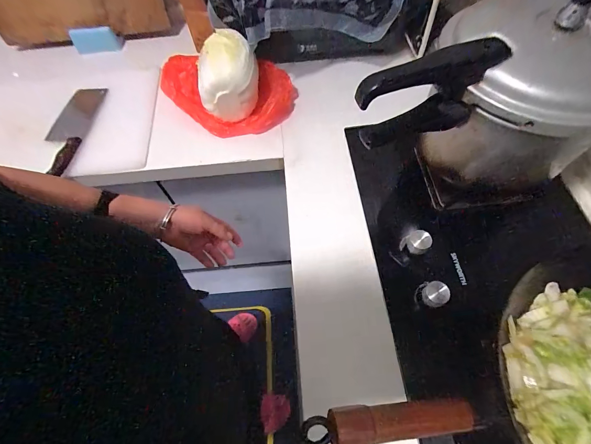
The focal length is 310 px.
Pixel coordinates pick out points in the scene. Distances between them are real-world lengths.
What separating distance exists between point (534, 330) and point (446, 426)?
0.209 meters

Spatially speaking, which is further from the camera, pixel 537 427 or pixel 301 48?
pixel 301 48

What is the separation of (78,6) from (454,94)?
129.4 centimetres

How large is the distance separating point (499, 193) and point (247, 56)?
0.574 metres

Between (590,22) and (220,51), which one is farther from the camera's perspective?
(220,51)

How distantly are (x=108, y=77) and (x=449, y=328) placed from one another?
111.8cm

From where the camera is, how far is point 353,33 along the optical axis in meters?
0.781

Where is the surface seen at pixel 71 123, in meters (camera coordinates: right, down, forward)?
(-0.658, -0.289, 0.909)

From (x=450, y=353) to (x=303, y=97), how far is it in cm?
65.3

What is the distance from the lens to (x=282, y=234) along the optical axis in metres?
1.152

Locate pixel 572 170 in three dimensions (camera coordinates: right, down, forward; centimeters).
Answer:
(56.6, -10.5, 63.1)

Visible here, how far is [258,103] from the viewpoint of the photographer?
0.713m

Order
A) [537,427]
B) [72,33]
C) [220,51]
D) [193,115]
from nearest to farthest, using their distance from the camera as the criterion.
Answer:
[537,427] → [220,51] → [193,115] → [72,33]

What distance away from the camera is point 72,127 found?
90.5 cm

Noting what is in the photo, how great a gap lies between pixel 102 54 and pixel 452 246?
1200 mm

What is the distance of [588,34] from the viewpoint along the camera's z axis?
0.391 metres

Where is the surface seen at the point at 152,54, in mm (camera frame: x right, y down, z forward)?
(-450, -526, 974)

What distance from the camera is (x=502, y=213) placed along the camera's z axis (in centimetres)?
51.0

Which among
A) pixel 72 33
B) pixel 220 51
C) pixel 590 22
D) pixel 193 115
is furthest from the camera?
pixel 72 33

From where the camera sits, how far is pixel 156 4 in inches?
39.91

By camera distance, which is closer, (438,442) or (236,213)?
(438,442)

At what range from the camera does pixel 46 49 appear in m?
1.118

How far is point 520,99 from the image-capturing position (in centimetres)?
36.8
